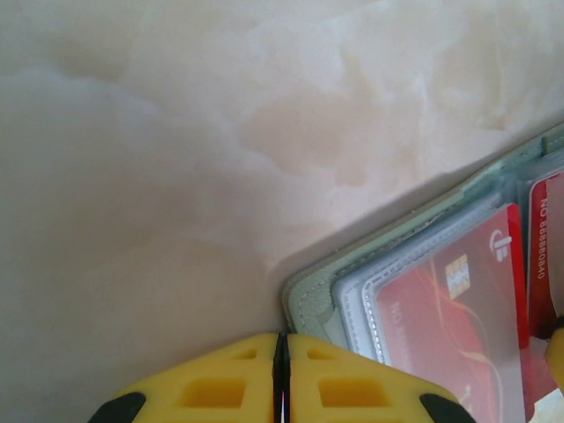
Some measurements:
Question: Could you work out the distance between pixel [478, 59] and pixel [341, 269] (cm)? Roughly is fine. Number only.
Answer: 7

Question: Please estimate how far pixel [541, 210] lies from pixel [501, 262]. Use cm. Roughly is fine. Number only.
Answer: 2

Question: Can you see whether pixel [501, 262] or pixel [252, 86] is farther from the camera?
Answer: pixel [501, 262]

